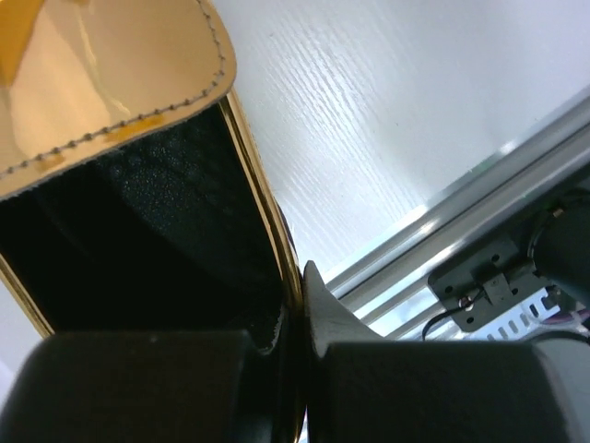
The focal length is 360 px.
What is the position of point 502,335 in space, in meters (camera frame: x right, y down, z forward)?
(0.174, 0.096, 0.308)

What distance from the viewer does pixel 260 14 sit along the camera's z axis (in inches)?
7.08

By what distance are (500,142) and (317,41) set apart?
0.134 metres

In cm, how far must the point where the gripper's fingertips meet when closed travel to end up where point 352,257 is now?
11.0

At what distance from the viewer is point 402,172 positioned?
23.0 cm

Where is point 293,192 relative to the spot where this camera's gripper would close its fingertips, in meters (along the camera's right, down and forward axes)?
(-0.002, -0.038, 0.075)

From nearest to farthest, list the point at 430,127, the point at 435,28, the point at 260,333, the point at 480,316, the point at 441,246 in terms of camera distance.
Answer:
the point at 260,333 → the point at 435,28 → the point at 430,127 → the point at 441,246 → the point at 480,316

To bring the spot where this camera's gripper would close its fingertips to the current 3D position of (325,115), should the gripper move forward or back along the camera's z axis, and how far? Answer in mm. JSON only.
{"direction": "forward", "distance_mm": 58}

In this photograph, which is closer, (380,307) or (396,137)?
(396,137)

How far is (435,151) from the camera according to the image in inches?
8.95

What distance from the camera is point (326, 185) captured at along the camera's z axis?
0.741 ft

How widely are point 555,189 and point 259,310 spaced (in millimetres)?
246

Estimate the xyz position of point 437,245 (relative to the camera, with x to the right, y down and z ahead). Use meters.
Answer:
(0.098, 0.016, 0.259)

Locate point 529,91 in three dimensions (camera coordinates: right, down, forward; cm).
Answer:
(14.1, -8.1, 22.0)

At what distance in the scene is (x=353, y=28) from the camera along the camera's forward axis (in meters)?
0.189

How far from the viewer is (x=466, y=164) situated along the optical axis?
23.5 centimetres

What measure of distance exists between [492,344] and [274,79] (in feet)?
0.611

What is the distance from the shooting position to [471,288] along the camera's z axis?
0.274 m

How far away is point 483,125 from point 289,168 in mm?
125

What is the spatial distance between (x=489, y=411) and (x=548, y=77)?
0.833 ft

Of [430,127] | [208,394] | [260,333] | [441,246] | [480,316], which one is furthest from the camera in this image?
[480,316]

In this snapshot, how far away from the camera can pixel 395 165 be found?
227mm

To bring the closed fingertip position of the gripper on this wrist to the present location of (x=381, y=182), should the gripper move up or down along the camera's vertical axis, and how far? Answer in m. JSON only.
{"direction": "up", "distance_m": 0.045}

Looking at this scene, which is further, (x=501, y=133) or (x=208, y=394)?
(x=501, y=133)

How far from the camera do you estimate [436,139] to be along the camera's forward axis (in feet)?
0.735

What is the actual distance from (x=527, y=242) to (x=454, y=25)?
0.519ft

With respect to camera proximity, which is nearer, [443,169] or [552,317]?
[443,169]
